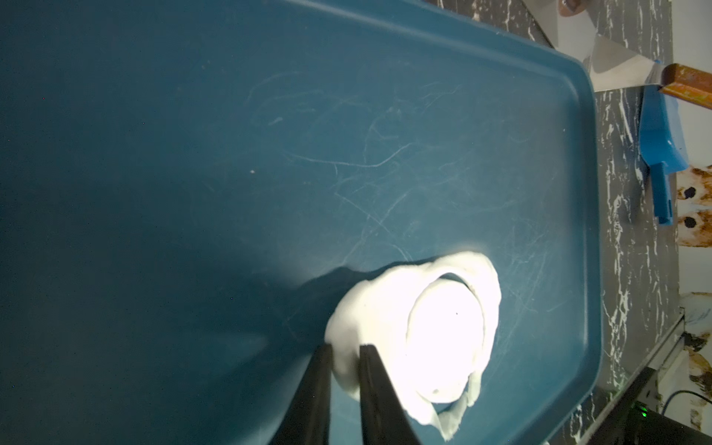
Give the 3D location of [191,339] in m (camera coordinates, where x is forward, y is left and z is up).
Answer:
(0.086, 0.054, -0.039)

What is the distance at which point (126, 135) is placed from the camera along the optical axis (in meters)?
0.077

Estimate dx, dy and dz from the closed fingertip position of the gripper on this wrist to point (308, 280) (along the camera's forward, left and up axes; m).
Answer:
(0.009, 0.017, 0.026)

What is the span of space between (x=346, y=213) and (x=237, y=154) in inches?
1.92

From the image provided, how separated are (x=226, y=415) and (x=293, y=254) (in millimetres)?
59

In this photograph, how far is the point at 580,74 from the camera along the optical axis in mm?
210

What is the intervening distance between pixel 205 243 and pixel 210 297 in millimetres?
18

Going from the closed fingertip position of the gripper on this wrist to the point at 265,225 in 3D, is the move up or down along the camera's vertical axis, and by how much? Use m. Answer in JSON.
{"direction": "up", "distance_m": 0.047}

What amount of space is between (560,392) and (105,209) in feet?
1.052

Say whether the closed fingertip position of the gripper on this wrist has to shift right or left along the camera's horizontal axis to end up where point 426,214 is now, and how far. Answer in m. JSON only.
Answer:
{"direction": "right", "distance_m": 0.042}

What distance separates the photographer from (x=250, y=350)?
9.4 centimetres

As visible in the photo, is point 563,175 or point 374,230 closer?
point 374,230

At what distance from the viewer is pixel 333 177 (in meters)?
0.109

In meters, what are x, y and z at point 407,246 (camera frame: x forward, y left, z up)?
(0.128, -0.030, -0.014)

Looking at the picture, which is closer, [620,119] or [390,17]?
[390,17]

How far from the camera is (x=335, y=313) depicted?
107 mm

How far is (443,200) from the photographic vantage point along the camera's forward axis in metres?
0.140

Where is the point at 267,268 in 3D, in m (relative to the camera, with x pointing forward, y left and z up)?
(0.097, 0.032, -0.019)

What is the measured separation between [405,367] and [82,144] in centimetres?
14.6

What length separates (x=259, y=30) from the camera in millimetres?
95

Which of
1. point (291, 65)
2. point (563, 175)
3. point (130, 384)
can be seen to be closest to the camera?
point (130, 384)

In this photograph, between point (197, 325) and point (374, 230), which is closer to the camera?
point (197, 325)

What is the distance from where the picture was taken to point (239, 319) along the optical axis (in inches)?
3.64

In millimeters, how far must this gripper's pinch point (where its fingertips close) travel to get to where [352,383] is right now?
17

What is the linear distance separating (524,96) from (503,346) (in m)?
0.165

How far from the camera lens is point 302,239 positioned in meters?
0.103

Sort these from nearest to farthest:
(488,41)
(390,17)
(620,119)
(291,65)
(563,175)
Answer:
(291,65) < (390,17) < (488,41) < (563,175) < (620,119)
